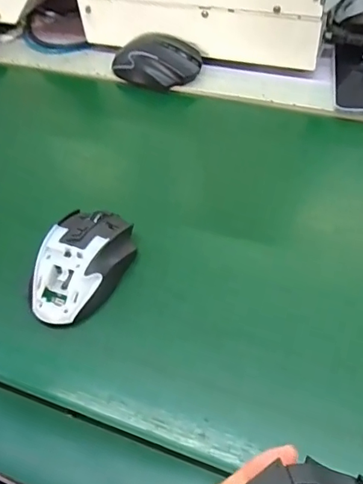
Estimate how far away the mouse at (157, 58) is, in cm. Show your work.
Edges: (119, 50), (199, 73)
Real size ≈ 10.5 cm
Size in the image = √((199 − 119)² + (73 − 50)²) = 83 px
Focal length ≈ 480 px
Depth = focal length × real size ÷ size in the image = 480 × 10.5 ÷ 83 = 60.7 cm
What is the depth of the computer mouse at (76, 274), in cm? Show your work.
Edges: (112, 213), (42, 322)
Real size ≈ 11.2 cm
Size in the image = √((112 − 42)² + (322 − 213)²) = 130 px
Depth = focal length × real size ÷ size in the image = 480 × 11.2 ÷ 130 = 41.4 cm
